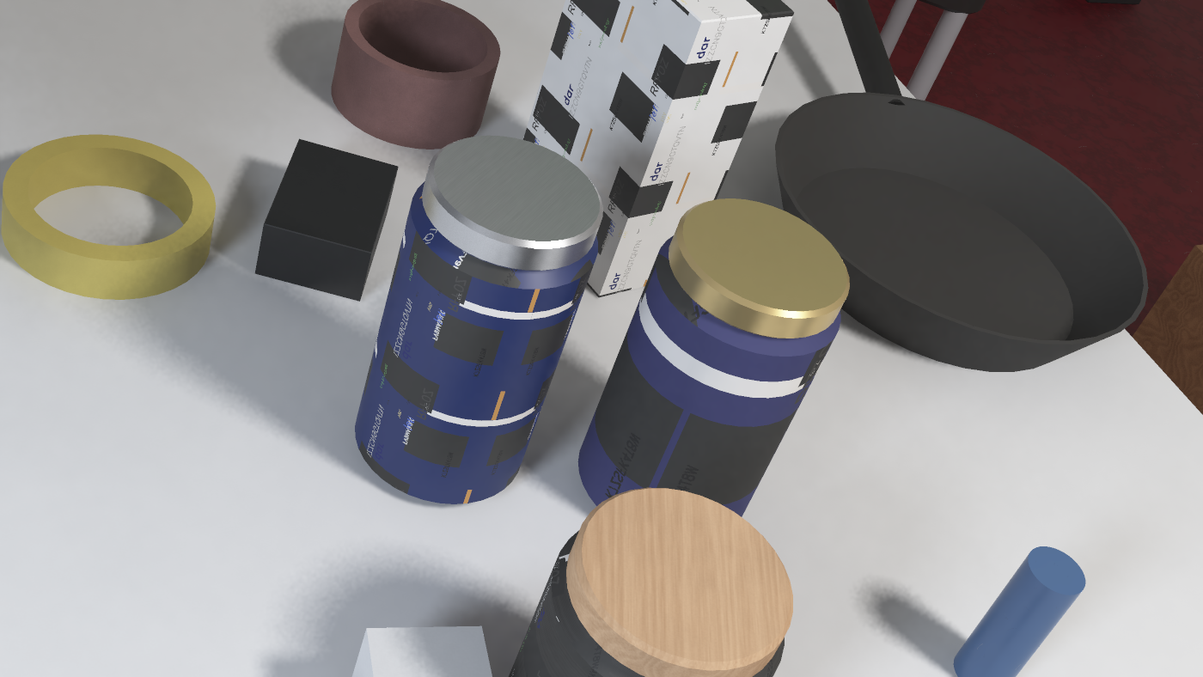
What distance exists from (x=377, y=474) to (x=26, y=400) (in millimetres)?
153

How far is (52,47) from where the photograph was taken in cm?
83.5

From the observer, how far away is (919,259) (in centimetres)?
92.1

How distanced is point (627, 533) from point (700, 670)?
58 millimetres

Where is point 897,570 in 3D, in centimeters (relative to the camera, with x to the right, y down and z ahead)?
(14.2, 11.1, 71.7)

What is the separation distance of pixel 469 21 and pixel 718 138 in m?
0.20

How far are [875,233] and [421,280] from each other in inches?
16.41

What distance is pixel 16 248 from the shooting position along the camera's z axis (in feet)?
2.29

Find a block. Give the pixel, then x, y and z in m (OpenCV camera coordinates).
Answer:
(326,220), at (-0.136, -0.059, 0.739)

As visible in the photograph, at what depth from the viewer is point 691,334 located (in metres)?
0.61

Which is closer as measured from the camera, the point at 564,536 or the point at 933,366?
the point at 564,536

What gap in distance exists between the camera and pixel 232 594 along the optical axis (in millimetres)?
598

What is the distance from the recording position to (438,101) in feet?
2.77

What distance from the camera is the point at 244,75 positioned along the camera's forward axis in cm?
86.8

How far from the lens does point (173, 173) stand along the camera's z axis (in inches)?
29.45

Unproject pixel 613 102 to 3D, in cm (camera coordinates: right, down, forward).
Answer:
(0.6, -12.0, 76.1)

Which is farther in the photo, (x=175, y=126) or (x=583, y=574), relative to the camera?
(x=175, y=126)

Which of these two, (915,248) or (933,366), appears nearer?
(933,366)
